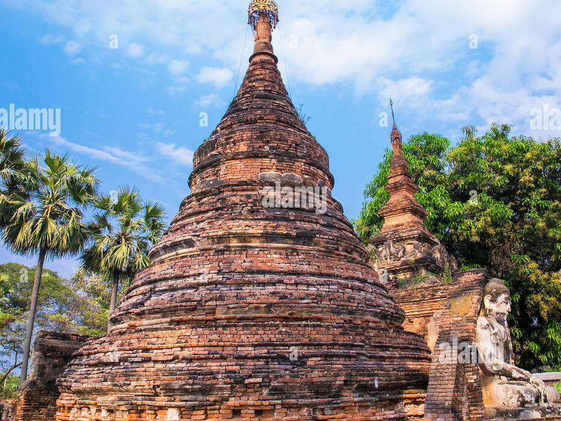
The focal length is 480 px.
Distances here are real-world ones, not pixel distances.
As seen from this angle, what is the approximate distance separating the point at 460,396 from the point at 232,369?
3745 millimetres

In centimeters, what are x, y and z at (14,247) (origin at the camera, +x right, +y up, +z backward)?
(-1053, -149, -1908)

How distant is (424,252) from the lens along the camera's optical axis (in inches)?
656

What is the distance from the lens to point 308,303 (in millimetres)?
8167

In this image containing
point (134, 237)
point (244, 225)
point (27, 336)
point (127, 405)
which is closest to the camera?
point (127, 405)

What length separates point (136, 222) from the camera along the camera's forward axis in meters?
22.0

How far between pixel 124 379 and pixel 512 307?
16.9 metres

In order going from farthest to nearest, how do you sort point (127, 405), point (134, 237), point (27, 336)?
point (134, 237), point (27, 336), point (127, 405)

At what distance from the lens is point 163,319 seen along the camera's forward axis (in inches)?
330

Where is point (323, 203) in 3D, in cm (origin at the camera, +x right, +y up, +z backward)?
(96, 16, -1052)

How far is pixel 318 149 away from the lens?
12.1 meters

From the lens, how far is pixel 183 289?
8677 millimetres

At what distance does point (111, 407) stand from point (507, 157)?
20.6 meters

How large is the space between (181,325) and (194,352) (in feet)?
2.58

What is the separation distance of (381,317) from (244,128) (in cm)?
551

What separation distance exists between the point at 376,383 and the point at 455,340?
170 cm

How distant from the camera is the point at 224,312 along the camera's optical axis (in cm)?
801

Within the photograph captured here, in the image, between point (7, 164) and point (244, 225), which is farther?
point (7, 164)

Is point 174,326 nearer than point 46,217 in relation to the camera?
Yes

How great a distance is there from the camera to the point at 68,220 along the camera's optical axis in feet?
65.1

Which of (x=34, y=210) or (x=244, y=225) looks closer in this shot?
(x=244, y=225)

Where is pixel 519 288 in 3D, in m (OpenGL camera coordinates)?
(10.00, -3.26, -19.44)

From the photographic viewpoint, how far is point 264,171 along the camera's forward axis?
1065cm
